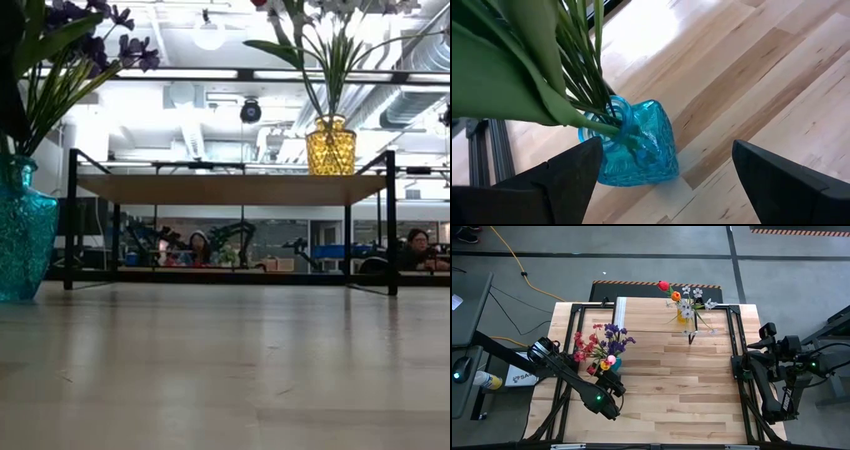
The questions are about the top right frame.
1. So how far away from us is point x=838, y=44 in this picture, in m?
0.229
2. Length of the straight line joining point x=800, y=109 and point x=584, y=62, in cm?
22.3
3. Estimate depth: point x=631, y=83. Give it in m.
0.329
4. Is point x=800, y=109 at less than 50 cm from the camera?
Yes.
